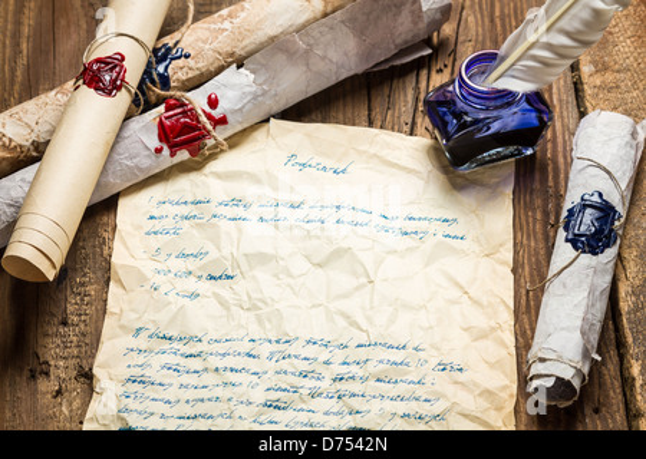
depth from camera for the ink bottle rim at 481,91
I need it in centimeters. around 47.2 cm
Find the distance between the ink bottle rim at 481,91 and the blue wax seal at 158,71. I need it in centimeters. around 16.9 cm
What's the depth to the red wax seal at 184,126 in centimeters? around 50.5 cm
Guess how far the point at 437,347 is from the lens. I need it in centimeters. around 49.2 cm
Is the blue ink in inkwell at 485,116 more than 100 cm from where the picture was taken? no
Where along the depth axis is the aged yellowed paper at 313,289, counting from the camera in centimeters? around 50.0 cm
